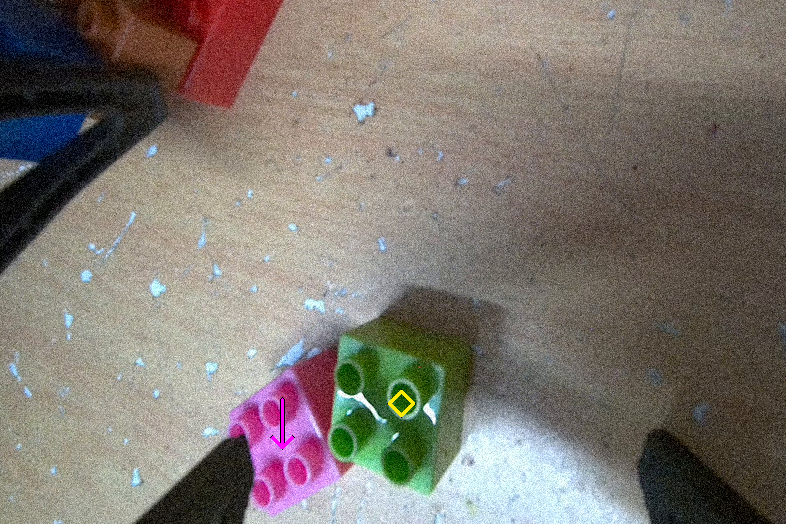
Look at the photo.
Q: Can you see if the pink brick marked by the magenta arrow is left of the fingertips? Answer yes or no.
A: yes
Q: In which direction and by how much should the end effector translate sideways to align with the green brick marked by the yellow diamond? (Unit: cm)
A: left: 0.8 cm
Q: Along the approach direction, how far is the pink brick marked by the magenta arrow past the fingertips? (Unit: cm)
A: approx. 2.0 cm
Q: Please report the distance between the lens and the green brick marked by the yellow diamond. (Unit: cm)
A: approx. 10.4 cm
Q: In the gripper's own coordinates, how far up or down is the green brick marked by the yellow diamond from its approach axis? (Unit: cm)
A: up: 0.3 cm
